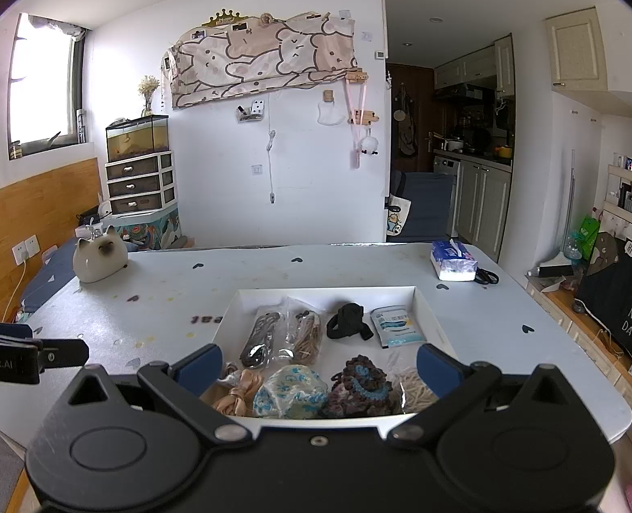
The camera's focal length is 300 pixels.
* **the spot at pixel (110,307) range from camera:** 55 cm.
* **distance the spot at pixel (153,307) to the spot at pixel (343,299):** 39 cm.
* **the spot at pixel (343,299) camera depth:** 52 cm.
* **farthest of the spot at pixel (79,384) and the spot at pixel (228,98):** The spot at pixel (228,98).
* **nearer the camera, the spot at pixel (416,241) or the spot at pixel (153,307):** The spot at pixel (153,307).
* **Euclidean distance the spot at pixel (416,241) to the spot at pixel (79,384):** 178 cm.
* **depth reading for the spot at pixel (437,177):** 156 cm.
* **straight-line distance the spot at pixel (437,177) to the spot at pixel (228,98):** 120 cm.
